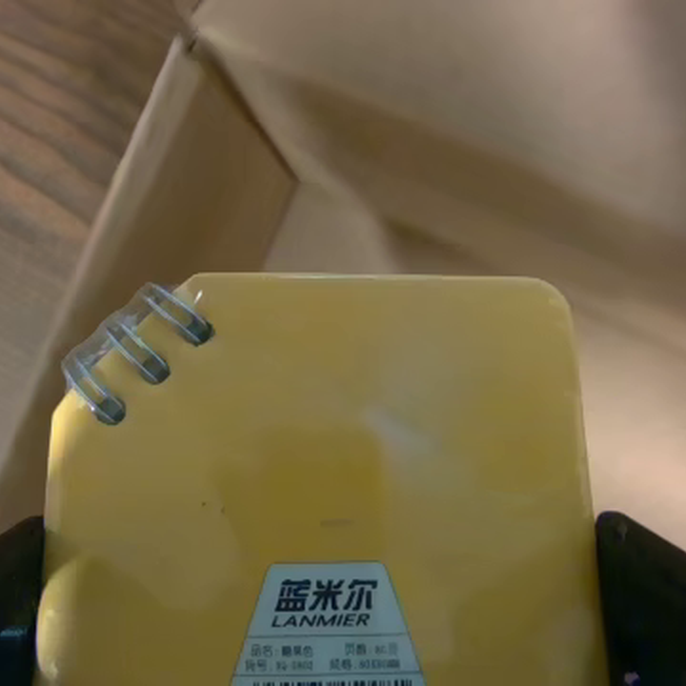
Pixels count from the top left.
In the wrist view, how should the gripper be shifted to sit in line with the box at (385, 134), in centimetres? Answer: 1 centimetre to the right, then 6 centimetres up
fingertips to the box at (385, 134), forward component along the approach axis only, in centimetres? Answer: 6 centimetres
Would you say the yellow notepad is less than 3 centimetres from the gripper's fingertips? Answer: yes
